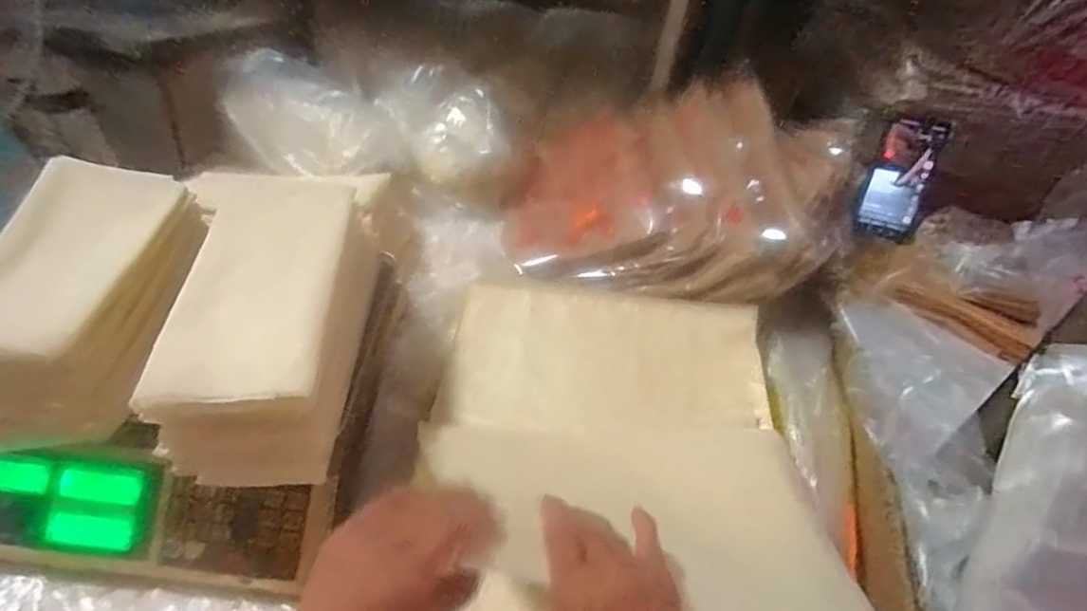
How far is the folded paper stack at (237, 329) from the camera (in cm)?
51.6
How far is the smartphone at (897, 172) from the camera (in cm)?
80.0
